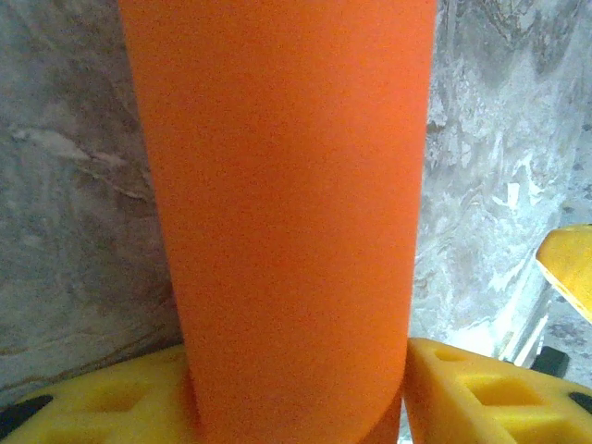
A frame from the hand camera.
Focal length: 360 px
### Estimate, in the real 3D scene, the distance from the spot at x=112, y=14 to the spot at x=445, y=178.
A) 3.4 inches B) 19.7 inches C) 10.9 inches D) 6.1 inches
D

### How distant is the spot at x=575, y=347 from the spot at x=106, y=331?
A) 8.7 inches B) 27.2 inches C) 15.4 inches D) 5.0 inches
B

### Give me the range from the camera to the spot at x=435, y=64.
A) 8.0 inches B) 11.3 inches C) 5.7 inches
C

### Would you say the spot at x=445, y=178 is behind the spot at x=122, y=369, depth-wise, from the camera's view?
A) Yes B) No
A

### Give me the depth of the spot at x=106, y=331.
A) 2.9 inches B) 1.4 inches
A

